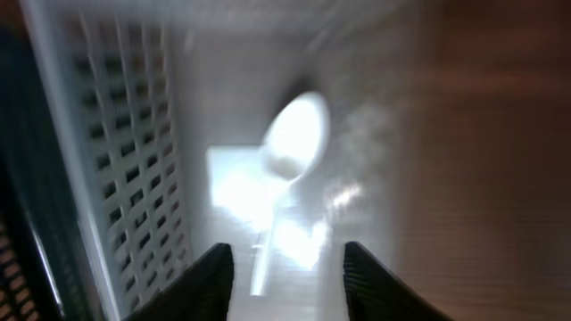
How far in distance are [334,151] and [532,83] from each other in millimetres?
129

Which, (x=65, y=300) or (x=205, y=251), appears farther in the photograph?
(x=65, y=300)

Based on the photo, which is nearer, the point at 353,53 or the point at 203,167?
the point at 353,53

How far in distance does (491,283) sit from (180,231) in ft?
0.809

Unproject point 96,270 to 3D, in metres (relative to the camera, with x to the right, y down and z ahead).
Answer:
(-0.087, 0.052, 0.135)

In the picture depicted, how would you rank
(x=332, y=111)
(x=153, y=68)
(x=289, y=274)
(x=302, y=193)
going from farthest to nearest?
(x=289, y=274), (x=302, y=193), (x=332, y=111), (x=153, y=68)

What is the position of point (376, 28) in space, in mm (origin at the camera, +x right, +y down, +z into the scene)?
(56, -79, 173)

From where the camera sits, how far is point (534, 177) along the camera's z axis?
199mm

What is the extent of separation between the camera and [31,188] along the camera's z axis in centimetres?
21.3

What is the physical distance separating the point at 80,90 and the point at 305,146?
0.127 meters

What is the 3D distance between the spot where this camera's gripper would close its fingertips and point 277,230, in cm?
12.8

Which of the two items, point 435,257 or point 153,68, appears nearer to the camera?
point 153,68

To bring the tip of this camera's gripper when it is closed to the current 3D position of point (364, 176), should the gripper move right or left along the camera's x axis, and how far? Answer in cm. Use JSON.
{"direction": "right", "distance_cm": 5.8}

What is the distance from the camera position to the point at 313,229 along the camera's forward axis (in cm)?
22.0

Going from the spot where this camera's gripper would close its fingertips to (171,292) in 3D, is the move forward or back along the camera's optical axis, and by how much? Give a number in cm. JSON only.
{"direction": "back", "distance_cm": 3.4}

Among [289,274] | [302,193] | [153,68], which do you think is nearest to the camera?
[153,68]

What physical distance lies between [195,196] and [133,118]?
7.9cm

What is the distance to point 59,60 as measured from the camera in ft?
0.340

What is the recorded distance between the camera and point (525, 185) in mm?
201

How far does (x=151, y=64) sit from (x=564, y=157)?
0.889ft

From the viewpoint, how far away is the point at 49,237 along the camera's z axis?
23.0 cm

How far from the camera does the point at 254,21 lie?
174 millimetres

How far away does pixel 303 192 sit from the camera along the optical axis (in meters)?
0.210

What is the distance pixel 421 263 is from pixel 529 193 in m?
0.091

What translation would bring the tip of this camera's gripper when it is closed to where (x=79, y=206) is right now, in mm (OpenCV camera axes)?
(-87, -14, 29)

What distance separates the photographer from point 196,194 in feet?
0.692

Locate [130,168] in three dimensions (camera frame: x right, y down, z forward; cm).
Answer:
(-7.9, 0.5, 14.9)
